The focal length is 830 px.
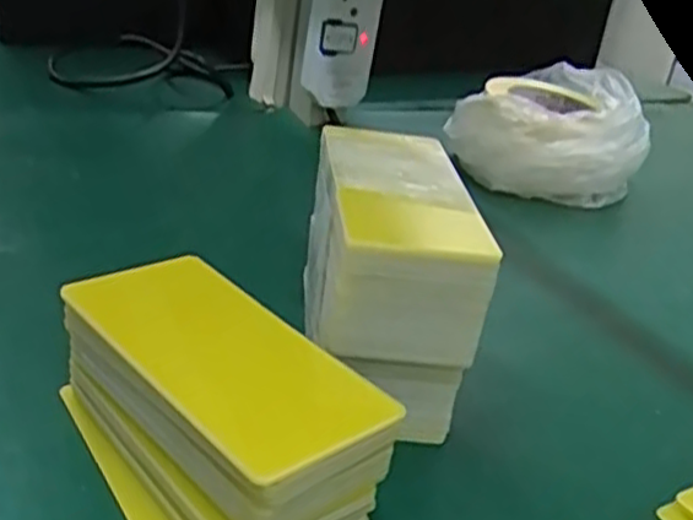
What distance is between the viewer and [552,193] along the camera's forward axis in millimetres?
694

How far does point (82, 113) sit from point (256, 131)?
0.168 metres

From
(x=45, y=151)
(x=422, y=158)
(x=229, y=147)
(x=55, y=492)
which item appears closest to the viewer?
(x=55, y=492)

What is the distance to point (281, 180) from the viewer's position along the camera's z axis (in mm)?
790

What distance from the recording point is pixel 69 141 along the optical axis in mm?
658

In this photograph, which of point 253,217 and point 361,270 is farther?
point 253,217

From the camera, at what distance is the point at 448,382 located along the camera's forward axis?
38.7 cm

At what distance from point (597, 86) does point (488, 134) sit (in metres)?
0.132

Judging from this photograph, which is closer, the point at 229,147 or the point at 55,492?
the point at 55,492

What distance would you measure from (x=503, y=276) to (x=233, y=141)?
0.300 meters

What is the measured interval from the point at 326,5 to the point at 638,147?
284 mm

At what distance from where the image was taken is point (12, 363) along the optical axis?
1.350 feet

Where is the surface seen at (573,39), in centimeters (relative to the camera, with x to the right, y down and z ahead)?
(30.6, -29.7, 113.0)

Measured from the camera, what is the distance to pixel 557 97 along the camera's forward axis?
0.770 m

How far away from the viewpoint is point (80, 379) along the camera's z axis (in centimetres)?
37.7

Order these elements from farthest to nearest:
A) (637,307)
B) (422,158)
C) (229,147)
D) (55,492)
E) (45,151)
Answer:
(229,147) → (45,151) → (637,307) → (422,158) → (55,492)

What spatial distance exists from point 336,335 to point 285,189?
438 mm

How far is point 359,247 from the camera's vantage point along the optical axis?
13.38 inches

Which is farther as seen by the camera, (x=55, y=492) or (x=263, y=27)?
(x=263, y=27)

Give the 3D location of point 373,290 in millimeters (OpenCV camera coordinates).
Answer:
(11, 13, 353)

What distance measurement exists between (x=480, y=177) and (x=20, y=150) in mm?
368

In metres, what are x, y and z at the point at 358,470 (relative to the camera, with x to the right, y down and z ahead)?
(0.005, 0.080, 0.316)

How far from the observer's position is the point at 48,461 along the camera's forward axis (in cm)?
35.6
